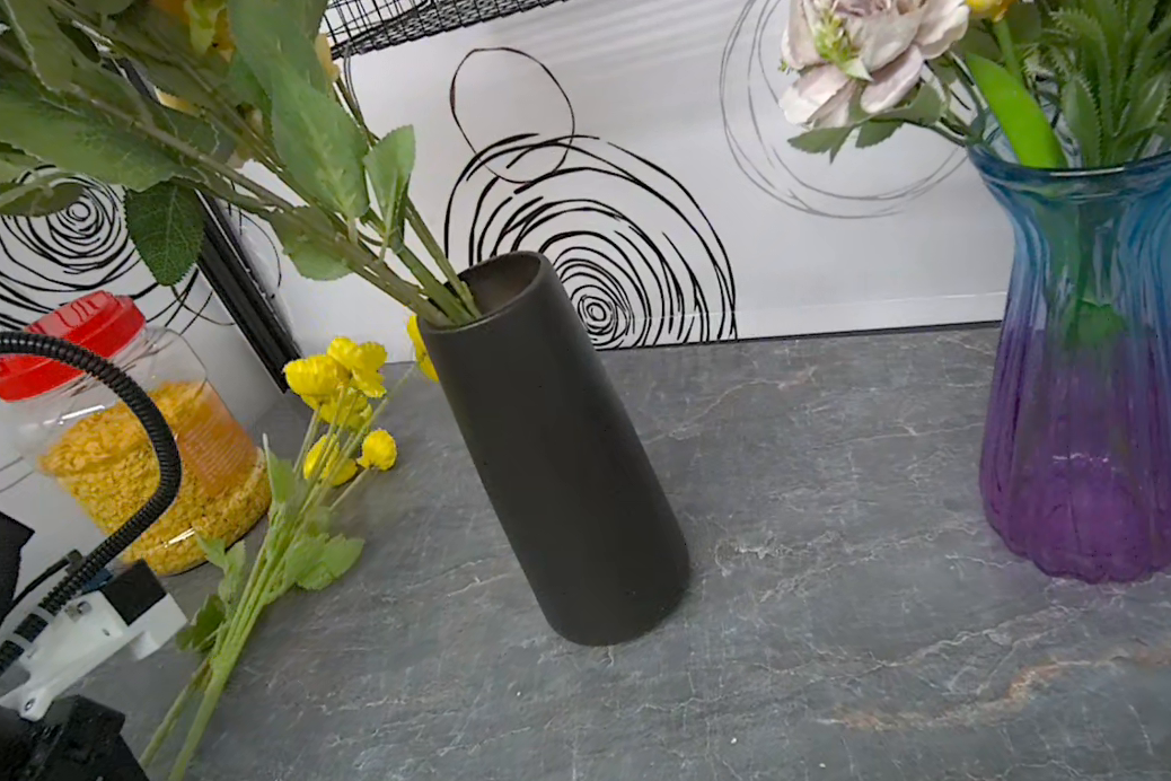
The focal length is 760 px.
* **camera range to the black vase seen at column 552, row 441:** 0.38m
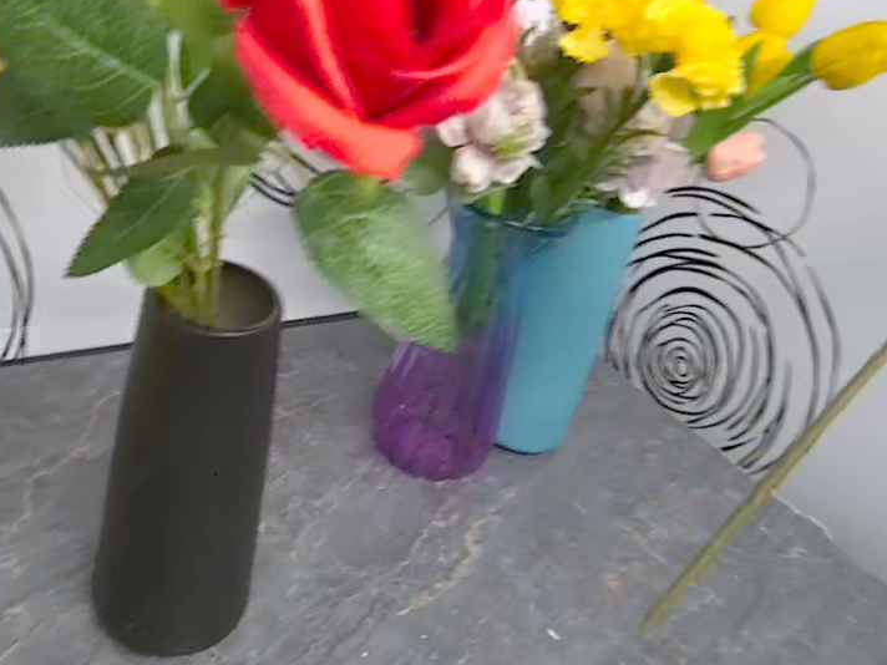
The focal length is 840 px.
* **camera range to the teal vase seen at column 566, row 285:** 0.65m
